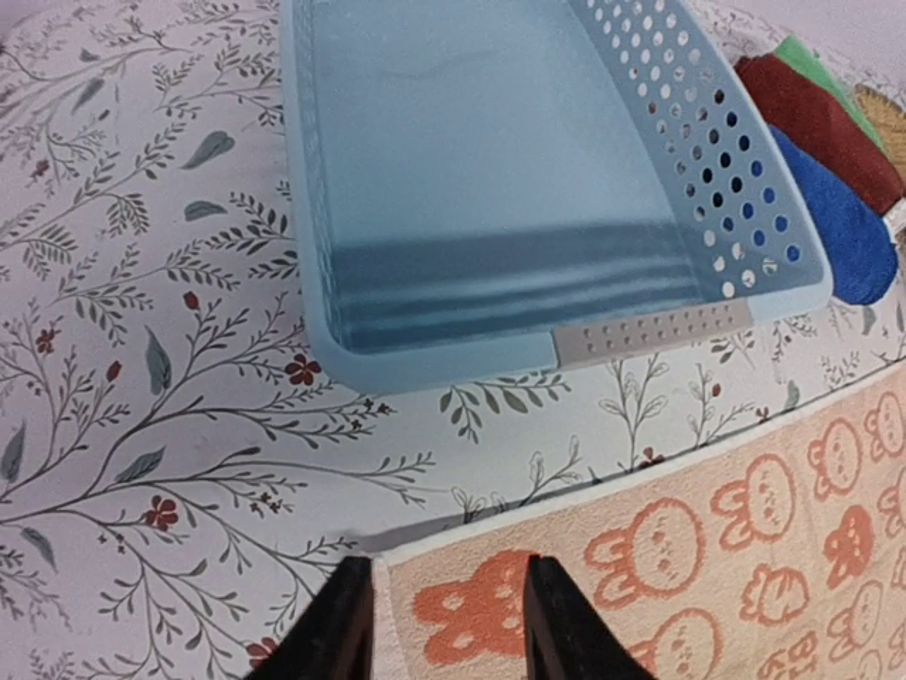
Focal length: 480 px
Which vertical edge of the picture, right or left, is nearest to the cloth seen at (756, 544)? Answer: Right.
If an object at the centre and the green towel seen at (790, 53) were listed from right to left, would the green towel seen at (790, 53) be listed after or before the centre object? Answer: Before.
Of the two sideways gaps around the green towel seen at (790, 53), is the gap to the left border the smaller one? Answer: No.
